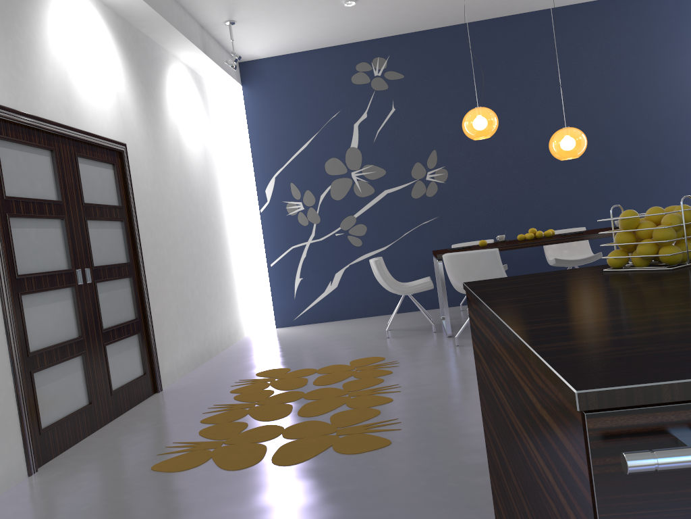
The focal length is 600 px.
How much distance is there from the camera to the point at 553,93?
738 centimetres

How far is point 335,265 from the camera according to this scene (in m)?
7.77

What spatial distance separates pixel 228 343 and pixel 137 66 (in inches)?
122

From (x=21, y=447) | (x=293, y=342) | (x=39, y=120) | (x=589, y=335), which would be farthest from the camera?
(x=293, y=342)

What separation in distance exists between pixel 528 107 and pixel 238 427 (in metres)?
5.60

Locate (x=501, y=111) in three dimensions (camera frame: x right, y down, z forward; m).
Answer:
(1.94, -1.85, 7.46)

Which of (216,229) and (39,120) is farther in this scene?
(216,229)

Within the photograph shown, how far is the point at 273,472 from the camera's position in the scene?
2809 millimetres

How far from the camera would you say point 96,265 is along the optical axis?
169 inches

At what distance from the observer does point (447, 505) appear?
224 cm

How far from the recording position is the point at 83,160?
4.30 meters

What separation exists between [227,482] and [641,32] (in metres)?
7.15

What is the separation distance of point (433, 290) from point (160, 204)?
3681 millimetres

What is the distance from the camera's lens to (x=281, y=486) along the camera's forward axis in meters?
2.63

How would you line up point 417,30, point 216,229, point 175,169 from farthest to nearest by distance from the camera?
point 417,30, point 216,229, point 175,169

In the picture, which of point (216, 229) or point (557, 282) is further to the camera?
point (216, 229)

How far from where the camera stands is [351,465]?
2.76m

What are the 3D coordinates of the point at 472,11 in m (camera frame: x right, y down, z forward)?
(1.50, -2.93, 7.09)

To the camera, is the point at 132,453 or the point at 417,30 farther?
the point at 417,30

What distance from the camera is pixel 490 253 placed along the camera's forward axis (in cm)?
479

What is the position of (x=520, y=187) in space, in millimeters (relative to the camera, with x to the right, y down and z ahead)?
(2187, -898, 7475)

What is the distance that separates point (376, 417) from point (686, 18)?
6.61m

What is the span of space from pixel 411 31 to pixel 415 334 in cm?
389
